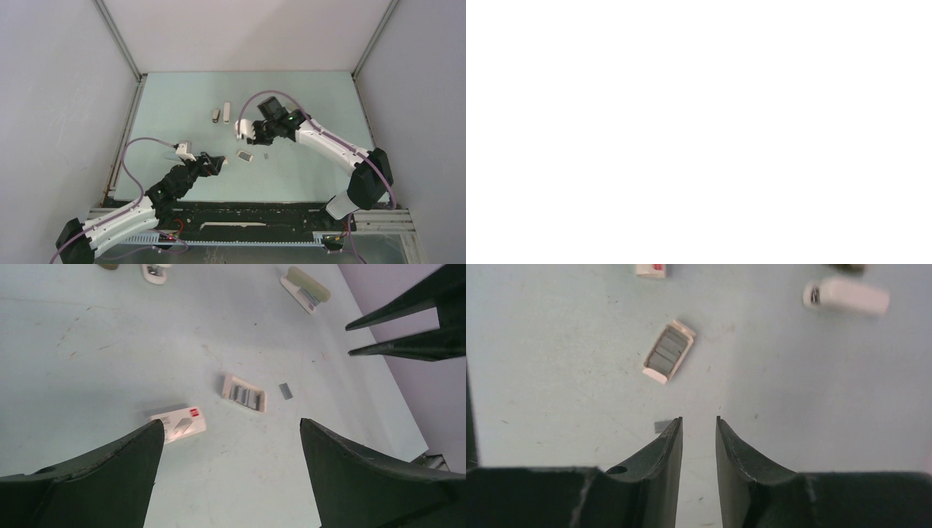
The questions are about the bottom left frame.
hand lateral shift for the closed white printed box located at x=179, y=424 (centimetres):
left 5
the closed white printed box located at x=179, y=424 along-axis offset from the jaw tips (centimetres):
5
